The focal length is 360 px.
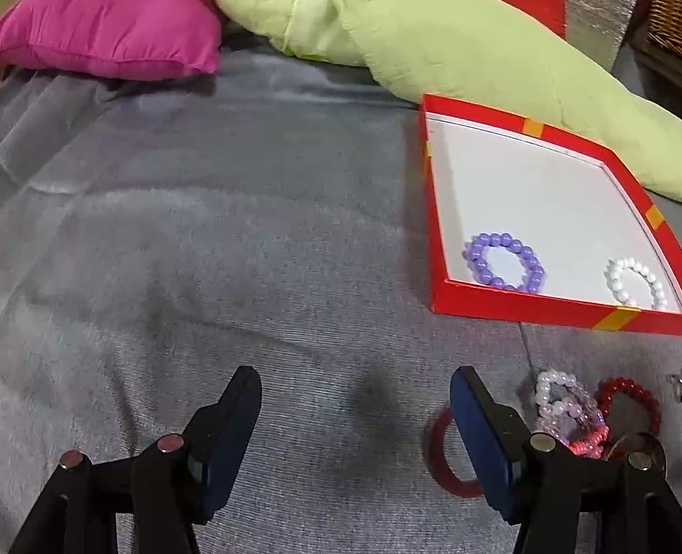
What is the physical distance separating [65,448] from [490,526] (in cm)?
21.8

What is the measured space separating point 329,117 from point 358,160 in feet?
0.317

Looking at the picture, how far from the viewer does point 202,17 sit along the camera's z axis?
13.11 inches

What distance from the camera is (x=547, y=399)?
16.6cm

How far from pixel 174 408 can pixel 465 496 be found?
146 millimetres

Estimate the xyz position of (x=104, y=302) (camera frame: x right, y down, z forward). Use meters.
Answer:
(-0.148, 0.015, 0.189)

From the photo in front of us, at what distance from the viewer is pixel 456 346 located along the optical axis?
0.625 ft

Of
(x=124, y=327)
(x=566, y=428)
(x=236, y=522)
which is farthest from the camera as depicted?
(x=124, y=327)

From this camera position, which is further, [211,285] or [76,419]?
[211,285]

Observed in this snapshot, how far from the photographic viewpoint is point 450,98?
34.9 centimetres

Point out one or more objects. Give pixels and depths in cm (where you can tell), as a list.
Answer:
- red bead bracelet [634,400]
- pink pillow [108,25]: 29.1 cm
- green cushion [412,31]: 31.2 cm
- white bead bracelet [635,281]
- dark red bangle [441,455]
- purple bead bracelet [505,262]

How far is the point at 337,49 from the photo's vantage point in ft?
1.166

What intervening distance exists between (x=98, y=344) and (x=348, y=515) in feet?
0.535

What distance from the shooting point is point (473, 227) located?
0.831 feet

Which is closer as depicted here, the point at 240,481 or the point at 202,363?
the point at 240,481

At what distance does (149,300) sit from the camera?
0.193 metres

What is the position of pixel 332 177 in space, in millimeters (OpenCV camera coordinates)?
(-7, -80, 283)

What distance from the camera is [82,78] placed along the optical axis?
1.091ft
